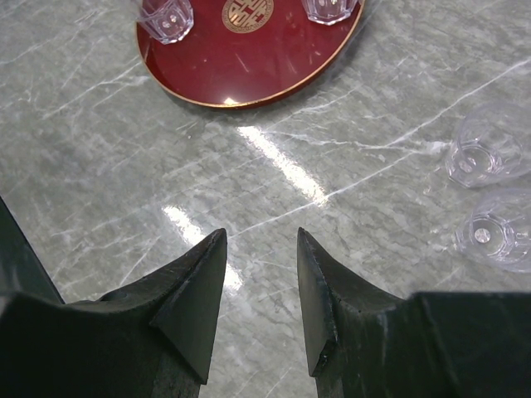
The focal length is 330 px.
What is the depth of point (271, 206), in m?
0.364
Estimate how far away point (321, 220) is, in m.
0.348
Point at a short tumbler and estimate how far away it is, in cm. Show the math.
Position in the image: (493, 236)
Edges: (493, 191), (493, 264)
Span in the image = 264 − 191 = 73 px
Real span ≈ 7.0 cm
Distance from the camera = focal length × real span ÷ span in the image = 330 × 7.0 ÷ 73 = 31.6 cm
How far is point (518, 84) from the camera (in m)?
0.331
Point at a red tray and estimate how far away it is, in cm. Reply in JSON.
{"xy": [250, 62], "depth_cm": 40.7}
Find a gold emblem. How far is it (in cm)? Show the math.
Position in the image: (244, 16)
Edges: (222, 16), (270, 16)
Span in the image = 270 − 222 = 48 px
Real span ≈ 6.5 cm
Distance from the camera = focal length × real span ÷ span in the image = 330 × 6.5 ÷ 48 = 44.7 cm
